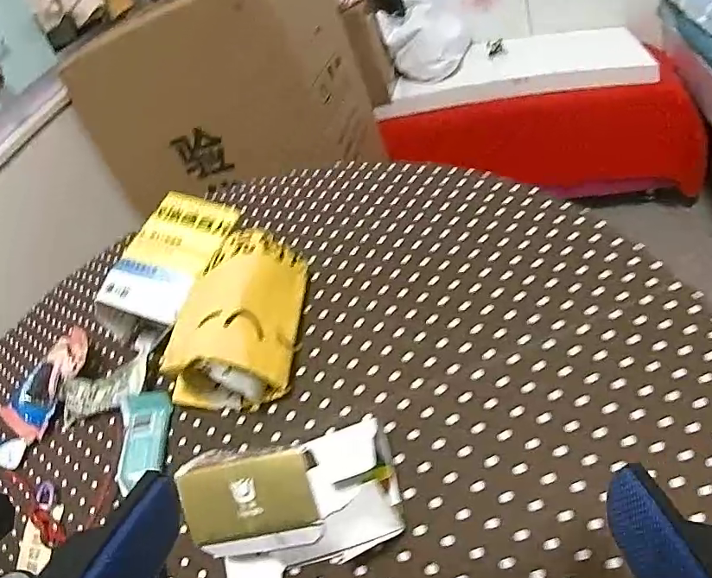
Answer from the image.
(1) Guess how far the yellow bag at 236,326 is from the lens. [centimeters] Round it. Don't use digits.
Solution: Twenty-four centimetres
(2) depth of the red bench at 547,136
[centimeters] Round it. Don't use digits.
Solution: One hundred fifteen centimetres
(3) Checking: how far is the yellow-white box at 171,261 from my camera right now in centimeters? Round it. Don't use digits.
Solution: Thirty centimetres
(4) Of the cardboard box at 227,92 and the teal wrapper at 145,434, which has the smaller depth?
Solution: The teal wrapper
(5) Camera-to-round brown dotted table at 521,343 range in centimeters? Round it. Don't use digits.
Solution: Twenty-three centimetres
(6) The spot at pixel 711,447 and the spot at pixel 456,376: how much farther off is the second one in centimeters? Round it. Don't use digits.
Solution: Seven centimetres
